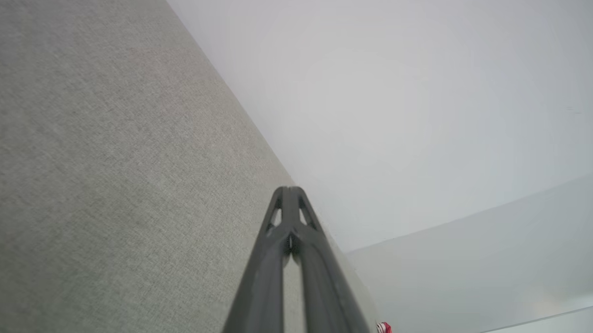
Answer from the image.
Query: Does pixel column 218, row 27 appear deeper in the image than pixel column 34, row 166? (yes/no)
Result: yes
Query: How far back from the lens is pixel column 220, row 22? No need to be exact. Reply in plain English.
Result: In camera coordinates, pixel column 220, row 22 has a depth of 45 cm.
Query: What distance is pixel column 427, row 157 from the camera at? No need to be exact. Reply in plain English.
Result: The range from the camera to pixel column 427, row 157 is 58 cm.
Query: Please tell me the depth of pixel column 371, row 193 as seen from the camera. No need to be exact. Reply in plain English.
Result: Looking through the camera, pixel column 371, row 193 is about 66 cm away.
